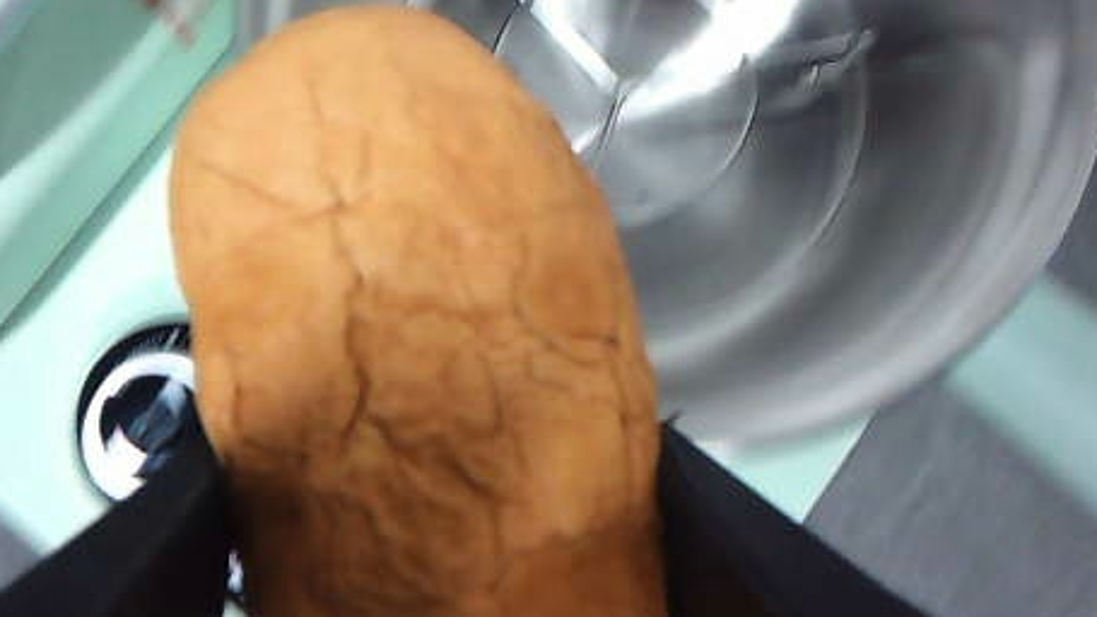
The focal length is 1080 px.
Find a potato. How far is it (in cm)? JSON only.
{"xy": [425, 377], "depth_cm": 10.9}
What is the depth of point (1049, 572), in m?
0.313
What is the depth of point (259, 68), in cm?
12.1
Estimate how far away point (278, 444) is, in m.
0.111
